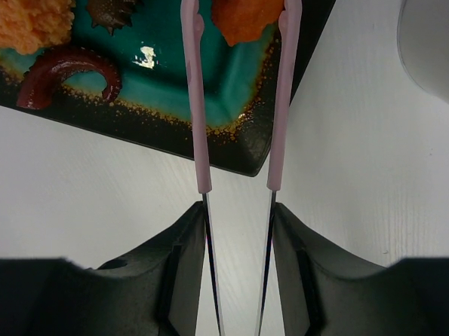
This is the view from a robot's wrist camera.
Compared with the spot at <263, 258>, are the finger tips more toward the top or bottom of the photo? top
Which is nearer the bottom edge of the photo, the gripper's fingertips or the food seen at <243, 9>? the gripper's fingertips
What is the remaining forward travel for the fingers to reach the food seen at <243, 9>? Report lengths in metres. 0.076
